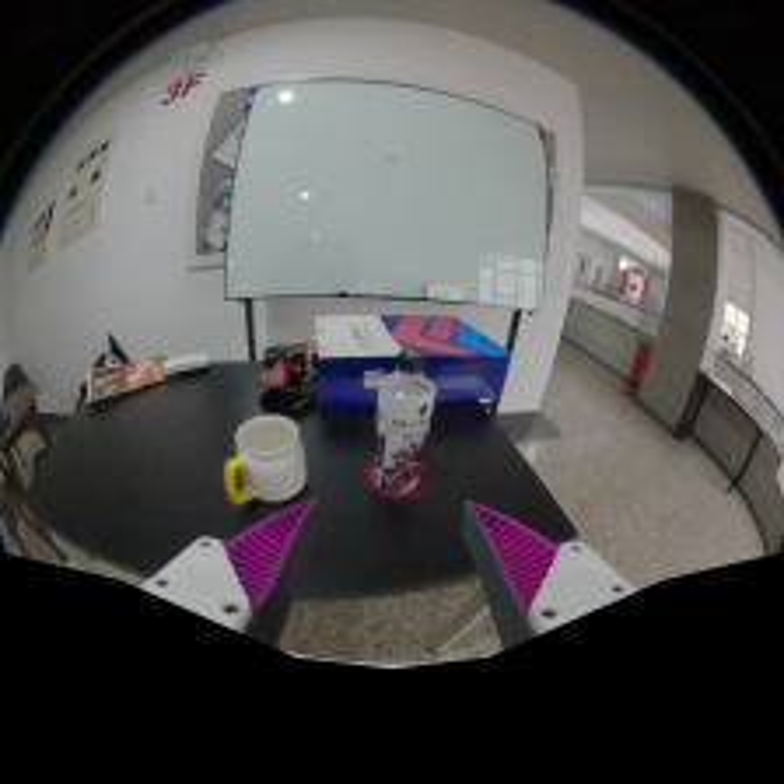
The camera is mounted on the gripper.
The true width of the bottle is 5.6 cm.
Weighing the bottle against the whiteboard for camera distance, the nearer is the bottle.
